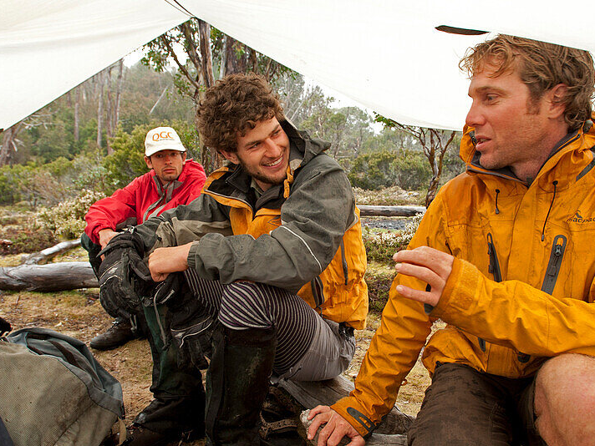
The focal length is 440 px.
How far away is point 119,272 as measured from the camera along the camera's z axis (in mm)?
2103

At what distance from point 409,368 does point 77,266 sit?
400 cm

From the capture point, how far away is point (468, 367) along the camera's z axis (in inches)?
58.2

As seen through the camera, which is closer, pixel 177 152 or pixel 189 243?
pixel 189 243

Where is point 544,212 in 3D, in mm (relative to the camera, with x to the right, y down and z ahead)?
(808, -33, 1402)

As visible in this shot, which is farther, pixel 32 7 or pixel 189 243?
pixel 32 7

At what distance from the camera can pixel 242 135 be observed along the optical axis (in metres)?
2.00

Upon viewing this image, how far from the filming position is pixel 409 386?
2767mm

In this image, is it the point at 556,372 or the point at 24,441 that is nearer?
the point at 556,372

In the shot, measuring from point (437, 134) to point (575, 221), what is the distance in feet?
28.1

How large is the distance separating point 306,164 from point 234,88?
465 mm

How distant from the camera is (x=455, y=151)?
1877 cm

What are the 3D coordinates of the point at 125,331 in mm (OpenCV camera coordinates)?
(-1325, 850, 3410)

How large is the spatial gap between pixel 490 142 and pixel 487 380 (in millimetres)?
816

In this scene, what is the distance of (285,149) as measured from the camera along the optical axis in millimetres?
2048

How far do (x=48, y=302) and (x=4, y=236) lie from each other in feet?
14.1

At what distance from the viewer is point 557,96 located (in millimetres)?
1467

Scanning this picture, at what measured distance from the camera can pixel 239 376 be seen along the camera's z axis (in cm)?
163

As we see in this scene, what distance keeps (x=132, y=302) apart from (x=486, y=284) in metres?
1.59

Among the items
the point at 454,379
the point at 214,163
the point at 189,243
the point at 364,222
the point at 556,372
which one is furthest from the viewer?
the point at 364,222

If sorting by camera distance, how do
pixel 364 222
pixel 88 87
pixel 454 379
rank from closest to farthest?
pixel 454 379 < pixel 364 222 < pixel 88 87

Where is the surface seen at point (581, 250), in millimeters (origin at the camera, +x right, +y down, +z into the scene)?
(892, 88, 1335)

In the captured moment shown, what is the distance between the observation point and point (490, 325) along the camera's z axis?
1207 mm
